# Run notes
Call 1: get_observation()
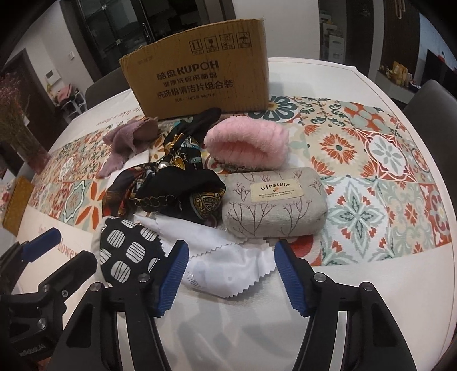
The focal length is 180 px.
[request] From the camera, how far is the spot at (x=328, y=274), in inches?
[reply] 5.0 inches from the camera.
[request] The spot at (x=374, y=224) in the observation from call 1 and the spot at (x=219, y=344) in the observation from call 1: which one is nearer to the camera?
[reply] The spot at (x=219, y=344) in the observation from call 1, I think.
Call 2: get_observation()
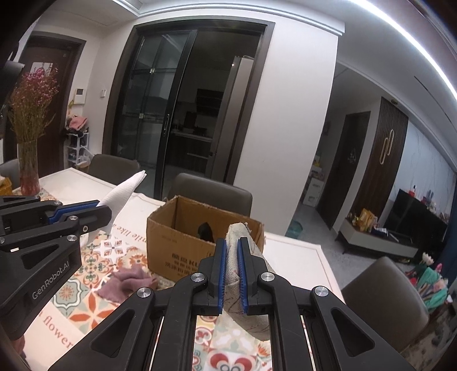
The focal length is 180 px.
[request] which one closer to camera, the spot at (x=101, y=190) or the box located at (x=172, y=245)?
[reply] The box located at (x=172, y=245).
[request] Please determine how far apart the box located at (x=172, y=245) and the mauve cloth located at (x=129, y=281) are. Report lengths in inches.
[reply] They're about 4.7 inches apart.
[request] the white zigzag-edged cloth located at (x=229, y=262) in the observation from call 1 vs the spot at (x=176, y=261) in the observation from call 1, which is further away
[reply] The white zigzag-edged cloth located at (x=229, y=262) in the observation from call 1 is the farther one.
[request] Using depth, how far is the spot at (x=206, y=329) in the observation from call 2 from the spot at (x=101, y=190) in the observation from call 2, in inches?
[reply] 28.2 inches
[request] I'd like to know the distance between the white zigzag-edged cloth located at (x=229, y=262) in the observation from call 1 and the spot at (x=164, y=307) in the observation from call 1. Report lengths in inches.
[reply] Approximately 2.9 inches.
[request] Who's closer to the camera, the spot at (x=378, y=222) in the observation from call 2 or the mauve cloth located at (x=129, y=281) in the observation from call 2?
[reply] The mauve cloth located at (x=129, y=281) in the observation from call 2, by the look of it.
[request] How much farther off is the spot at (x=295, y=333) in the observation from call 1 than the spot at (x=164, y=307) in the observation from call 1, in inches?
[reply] It's 1.6 inches farther away.
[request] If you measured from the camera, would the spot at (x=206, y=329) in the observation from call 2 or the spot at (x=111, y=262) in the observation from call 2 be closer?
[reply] Pretty sure it's the spot at (x=206, y=329) in the observation from call 2.
